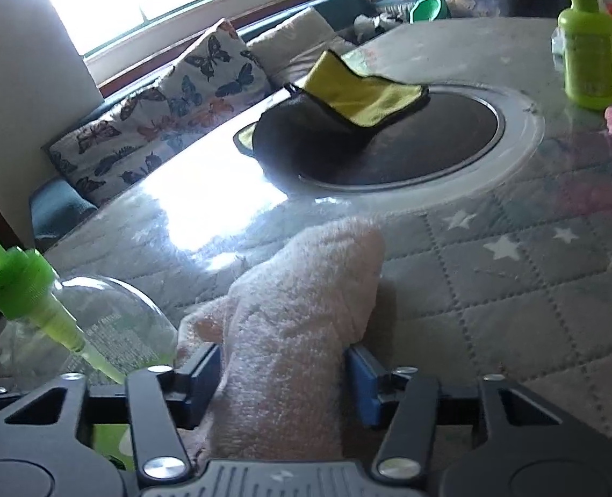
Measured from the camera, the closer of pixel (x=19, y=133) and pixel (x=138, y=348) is pixel (x=138, y=348).
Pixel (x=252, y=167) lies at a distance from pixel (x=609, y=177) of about 376 mm.
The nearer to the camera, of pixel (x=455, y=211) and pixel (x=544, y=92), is pixel (x=455, y=211).
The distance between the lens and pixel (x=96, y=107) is 1759 mm.
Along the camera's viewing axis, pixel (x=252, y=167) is 463 mm out.
